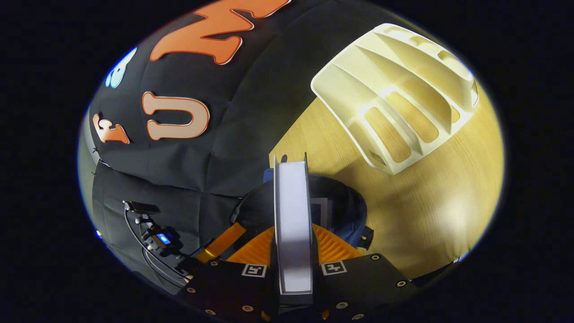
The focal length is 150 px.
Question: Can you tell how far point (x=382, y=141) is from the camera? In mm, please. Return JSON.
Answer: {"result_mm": 285}

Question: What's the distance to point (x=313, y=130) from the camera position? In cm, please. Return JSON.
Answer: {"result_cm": 52.6}

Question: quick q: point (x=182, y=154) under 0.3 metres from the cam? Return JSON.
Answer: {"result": false}

